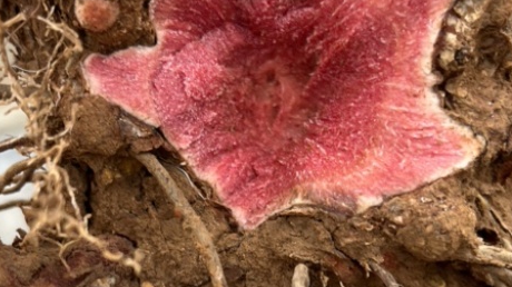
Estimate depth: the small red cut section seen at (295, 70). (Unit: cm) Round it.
I'd say 21 cm.

